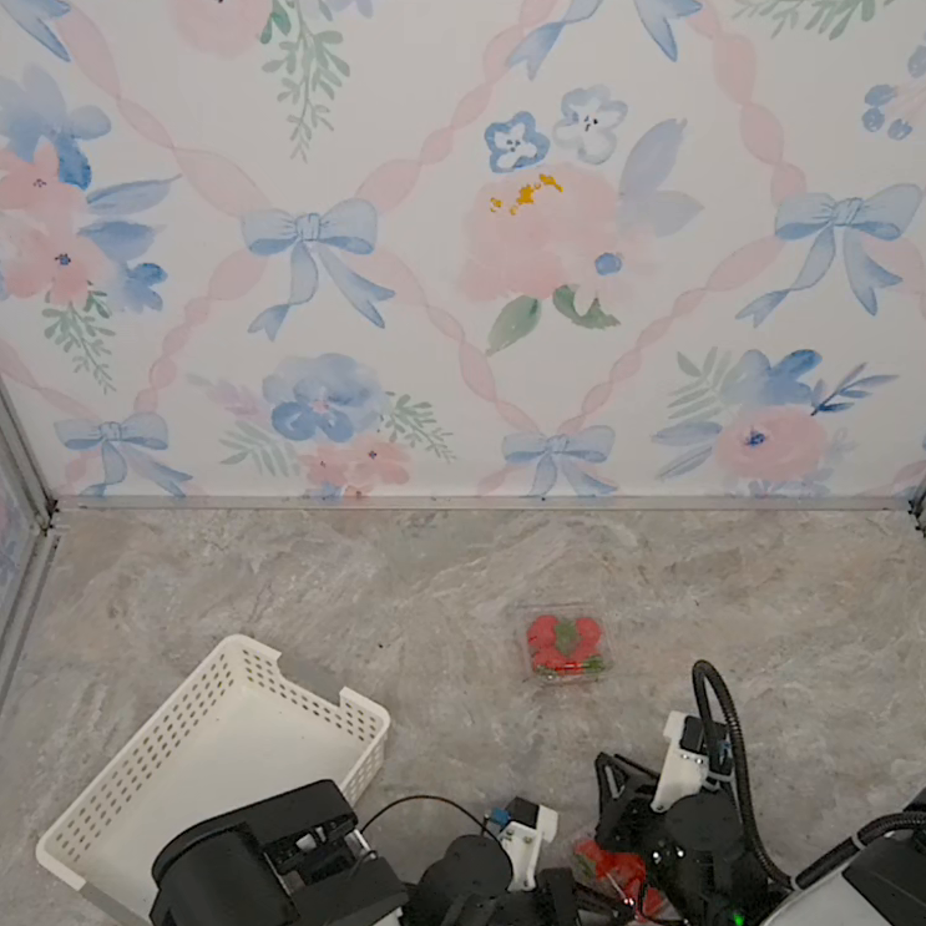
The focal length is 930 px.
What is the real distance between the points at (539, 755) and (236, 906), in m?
0.538
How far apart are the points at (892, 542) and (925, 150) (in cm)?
48.3
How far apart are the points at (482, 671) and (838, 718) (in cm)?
39.9
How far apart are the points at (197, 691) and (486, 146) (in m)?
0.623
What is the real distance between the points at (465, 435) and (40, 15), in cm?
61.7
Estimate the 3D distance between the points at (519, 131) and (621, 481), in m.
0.485
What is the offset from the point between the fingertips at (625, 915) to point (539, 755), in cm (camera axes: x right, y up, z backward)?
-6.4, 12.5, -13.9
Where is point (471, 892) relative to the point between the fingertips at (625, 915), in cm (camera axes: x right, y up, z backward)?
-14.9, 6.6, 14.4
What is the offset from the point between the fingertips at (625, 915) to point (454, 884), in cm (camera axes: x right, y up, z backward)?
-16.2, 7.3, 14.3
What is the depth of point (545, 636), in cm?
106.2
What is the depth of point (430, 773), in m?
0.986
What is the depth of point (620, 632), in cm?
111.0
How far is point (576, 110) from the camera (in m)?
0.891
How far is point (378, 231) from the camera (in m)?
0.985
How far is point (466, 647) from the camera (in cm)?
109.3
